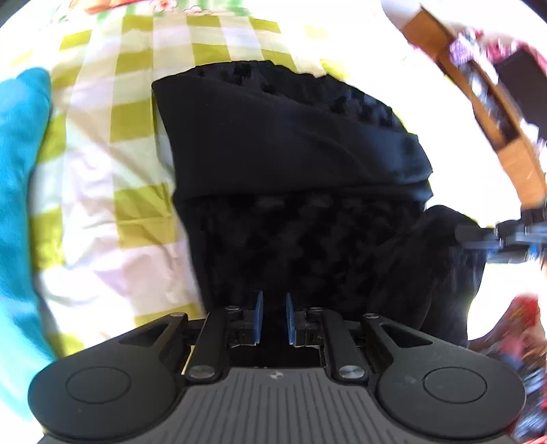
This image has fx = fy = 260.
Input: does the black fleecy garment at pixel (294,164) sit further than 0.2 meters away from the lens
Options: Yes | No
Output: Yes
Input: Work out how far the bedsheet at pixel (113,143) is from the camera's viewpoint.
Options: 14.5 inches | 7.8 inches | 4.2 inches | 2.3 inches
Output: 7.8 inches
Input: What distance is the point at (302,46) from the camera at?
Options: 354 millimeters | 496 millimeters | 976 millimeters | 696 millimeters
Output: 354 millimeters
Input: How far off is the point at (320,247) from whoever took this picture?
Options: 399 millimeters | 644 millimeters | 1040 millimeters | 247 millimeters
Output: 247 millimeters
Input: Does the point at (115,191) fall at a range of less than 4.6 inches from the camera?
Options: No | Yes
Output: No
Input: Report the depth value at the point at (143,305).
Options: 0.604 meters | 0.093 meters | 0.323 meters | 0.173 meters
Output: 0.173 meters
